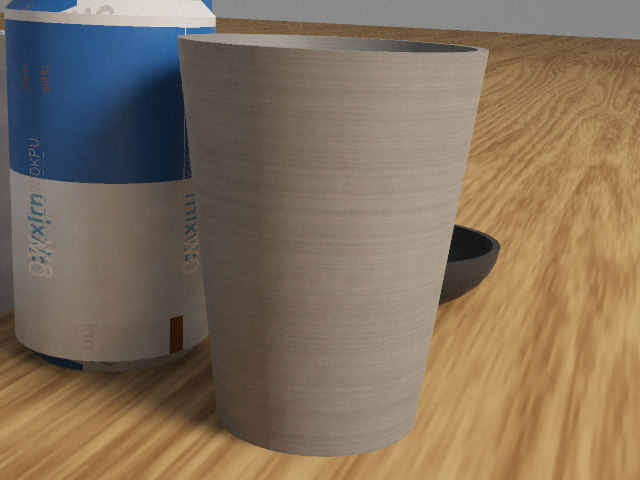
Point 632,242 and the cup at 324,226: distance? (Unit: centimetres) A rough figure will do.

34 cm.

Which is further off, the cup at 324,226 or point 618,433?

Point 618,433.

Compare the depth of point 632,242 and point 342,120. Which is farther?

Point 632,242.

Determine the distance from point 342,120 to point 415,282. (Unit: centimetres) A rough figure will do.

5 cm.

